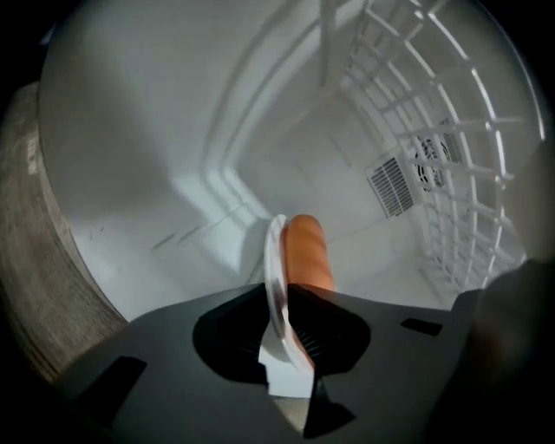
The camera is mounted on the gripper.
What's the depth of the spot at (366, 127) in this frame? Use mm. That's 130mm.
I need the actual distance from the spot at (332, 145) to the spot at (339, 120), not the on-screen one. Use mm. roughly 34mm
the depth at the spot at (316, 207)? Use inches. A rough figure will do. Close to 8in.
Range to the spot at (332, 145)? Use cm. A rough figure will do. I'd estimate 15cm.
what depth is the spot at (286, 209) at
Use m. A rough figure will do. Approximately 0.20m.
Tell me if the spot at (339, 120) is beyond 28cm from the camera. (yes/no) No
